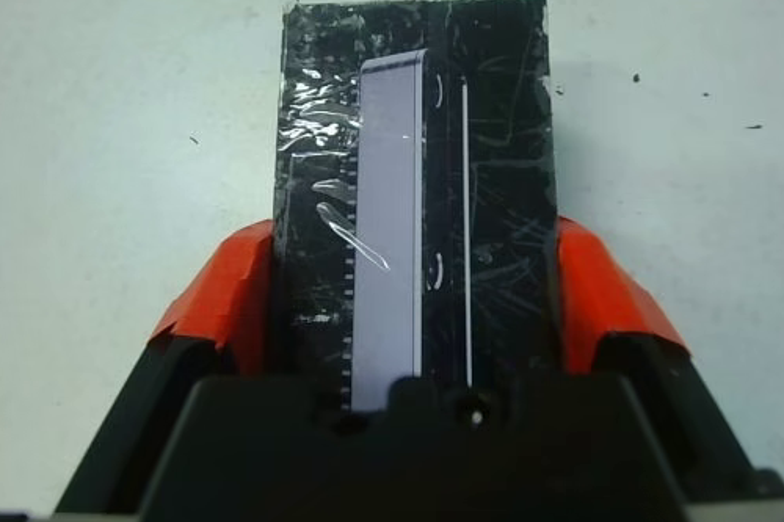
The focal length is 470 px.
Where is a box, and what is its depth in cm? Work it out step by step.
Location: (414, 201)
Endpoints: (274, 208), (553, 199)
Apparent size = √((553 - 274)² + (208 - 199)²) = 279 px
Real size ≈ 6.4 cm
Distance from the camera = focal length × real size / apparent size = 470 × 6.4 / 279 = 10.8 cm
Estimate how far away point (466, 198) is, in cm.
10.4
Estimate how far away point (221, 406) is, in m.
0.06
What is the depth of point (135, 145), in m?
0.17
